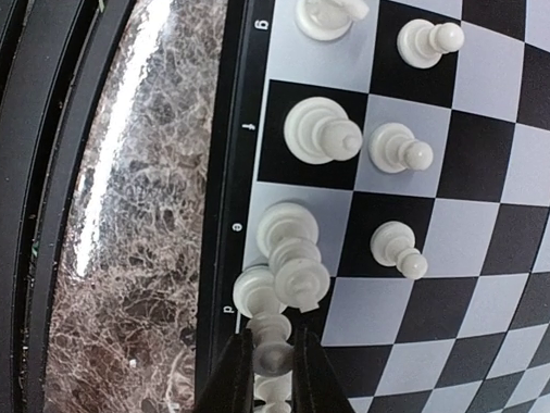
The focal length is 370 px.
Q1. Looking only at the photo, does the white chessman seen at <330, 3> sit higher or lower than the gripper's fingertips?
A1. Higher.

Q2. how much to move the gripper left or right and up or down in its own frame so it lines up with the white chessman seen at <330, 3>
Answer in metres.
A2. 0.01 metres right, then 0.08 metres up.

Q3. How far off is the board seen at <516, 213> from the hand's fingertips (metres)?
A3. Roughly 0.11 metres.

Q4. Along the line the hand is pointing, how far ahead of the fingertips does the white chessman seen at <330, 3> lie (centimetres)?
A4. 3 centimetres forward.

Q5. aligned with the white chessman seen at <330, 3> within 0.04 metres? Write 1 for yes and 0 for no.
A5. 0

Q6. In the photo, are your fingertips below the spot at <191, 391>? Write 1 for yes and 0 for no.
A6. 0.

